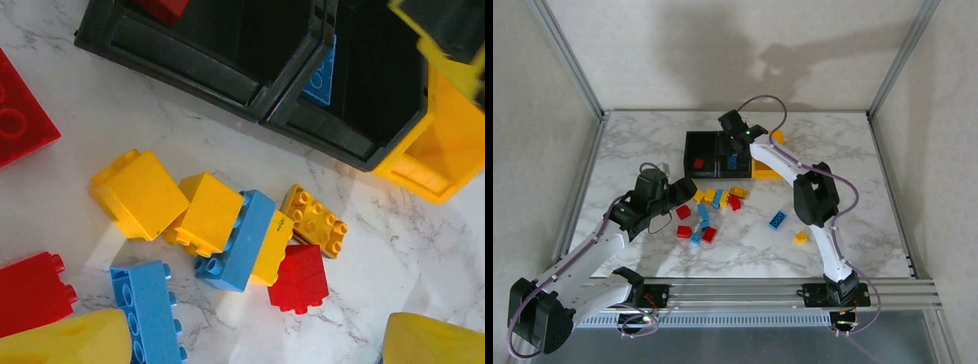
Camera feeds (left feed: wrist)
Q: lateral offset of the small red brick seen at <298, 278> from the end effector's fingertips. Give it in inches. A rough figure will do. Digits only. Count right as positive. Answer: 1
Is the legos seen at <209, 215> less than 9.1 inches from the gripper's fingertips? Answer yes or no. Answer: Yes
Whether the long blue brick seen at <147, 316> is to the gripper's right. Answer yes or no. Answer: No
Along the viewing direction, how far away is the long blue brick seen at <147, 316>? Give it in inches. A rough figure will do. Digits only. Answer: 8
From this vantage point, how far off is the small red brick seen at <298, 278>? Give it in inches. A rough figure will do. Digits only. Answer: 11
